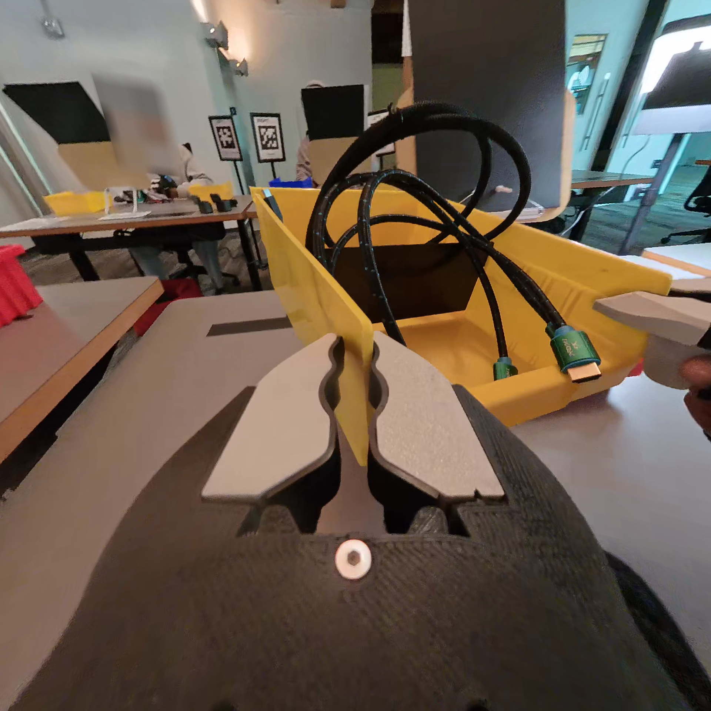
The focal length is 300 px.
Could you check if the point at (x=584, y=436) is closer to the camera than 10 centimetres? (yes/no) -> no
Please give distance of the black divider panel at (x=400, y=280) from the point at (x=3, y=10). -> 550.7 centimetres
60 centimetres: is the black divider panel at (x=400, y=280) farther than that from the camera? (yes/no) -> no
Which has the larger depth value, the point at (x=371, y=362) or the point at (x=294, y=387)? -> the point at (x=371, y=362)
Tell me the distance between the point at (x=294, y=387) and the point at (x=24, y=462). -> 46.0 centimetres
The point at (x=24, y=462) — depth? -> 34.7 centimetres
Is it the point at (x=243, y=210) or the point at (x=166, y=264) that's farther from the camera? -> the point at (x=166, y=264)
